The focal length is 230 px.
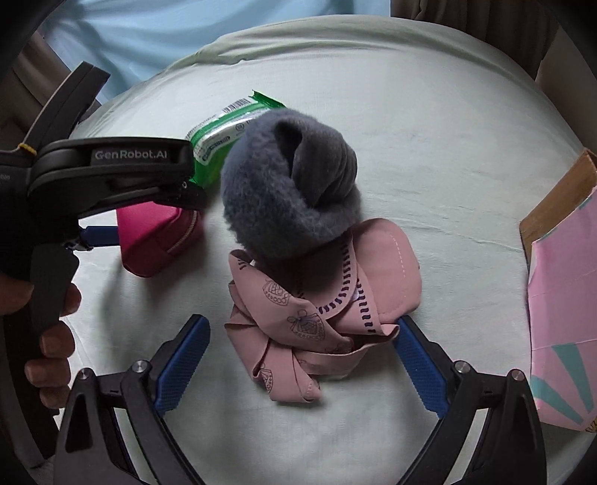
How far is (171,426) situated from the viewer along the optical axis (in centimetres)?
11.6

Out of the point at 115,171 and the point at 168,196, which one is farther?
the point at 168,196

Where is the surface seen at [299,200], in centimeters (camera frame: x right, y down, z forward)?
(0.1, -2.2, 9.0)

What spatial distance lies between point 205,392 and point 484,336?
189mm

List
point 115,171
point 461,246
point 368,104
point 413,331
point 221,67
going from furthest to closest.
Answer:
point 221,67 → point 368,104 → point 461,246 → point 413,331 → point 115,171

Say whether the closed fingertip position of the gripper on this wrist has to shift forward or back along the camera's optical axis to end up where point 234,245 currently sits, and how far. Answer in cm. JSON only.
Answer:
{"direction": "forward", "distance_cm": 2.9}

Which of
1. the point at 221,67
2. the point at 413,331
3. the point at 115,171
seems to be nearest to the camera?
the point at 115,171

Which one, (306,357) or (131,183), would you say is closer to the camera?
(131,183)

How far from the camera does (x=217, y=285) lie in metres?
0.150

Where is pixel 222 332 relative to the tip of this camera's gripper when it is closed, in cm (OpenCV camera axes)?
(-5.0, 1.4, 0.8)

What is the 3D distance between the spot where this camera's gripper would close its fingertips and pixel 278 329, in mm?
23

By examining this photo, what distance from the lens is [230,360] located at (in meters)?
0.130

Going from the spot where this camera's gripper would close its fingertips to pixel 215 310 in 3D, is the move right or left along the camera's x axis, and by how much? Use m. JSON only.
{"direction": "left", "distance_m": 0.057}

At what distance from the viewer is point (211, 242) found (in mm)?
162

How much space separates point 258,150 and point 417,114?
196 millimetres

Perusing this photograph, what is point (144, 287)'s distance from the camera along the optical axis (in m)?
0.159

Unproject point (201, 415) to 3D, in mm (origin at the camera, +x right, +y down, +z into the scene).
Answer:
(-66, 109, 118)

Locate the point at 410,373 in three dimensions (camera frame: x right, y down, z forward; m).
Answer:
(0.052, 0.054, 0.086)

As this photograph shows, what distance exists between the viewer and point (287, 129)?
0.286 feet

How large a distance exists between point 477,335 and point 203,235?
0.208 meters

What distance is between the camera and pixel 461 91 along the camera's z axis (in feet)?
0.618

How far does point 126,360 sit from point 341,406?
0.172 m

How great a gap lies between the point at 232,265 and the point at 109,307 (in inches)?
5.93

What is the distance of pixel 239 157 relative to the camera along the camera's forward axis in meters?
0.092

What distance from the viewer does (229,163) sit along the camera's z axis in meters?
0.099

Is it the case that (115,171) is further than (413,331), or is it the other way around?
(413,331)
